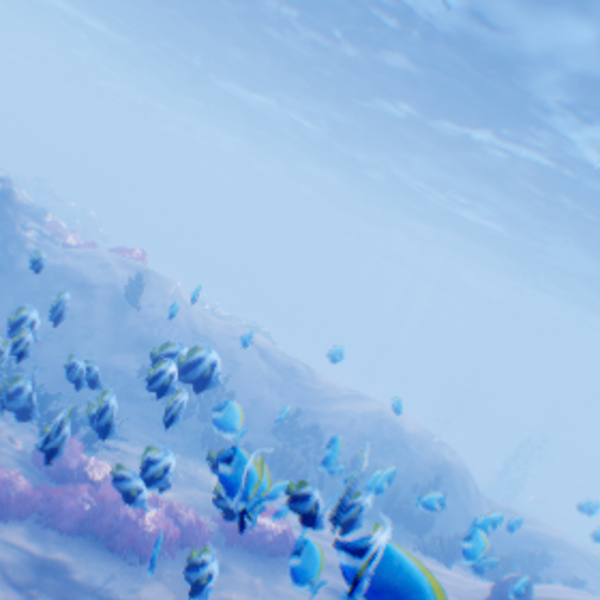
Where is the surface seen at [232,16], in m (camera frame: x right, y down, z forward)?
(-2.79, -10.70, 26.76)

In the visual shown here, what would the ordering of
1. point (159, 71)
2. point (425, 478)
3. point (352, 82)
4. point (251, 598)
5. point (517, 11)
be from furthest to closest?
1. point (159, 71)
2. point (352, 82)
3. point (425, 478)
4. point (517, 11)
5. point (251, 598)

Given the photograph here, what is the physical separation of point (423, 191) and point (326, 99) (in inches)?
399

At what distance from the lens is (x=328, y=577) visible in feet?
37.0

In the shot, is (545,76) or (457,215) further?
(457,215)

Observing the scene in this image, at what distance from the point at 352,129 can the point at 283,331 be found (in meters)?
43.8

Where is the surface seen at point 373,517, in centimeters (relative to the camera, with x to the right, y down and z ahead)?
(165, 529, 1675)

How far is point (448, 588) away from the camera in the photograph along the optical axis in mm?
12401

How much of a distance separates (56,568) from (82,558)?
0.54 meters

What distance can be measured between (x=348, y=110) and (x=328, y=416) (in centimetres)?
1643

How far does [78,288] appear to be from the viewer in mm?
18405

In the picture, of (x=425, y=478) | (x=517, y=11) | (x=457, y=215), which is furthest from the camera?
(x=457, y=215)

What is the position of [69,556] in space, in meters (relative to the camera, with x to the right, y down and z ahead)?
(-3.39, 3.77, 9.39)

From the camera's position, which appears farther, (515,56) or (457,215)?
(457,215)

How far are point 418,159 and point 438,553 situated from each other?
21.5 m

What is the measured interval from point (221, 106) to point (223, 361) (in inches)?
1147

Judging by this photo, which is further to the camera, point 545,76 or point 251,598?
point 545,76

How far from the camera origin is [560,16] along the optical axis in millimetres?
16303

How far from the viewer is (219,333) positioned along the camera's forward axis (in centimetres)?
2035

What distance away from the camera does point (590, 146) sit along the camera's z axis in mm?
22374

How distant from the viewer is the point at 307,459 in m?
18.0

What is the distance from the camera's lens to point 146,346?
1833 cm

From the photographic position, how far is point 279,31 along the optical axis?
25.8m
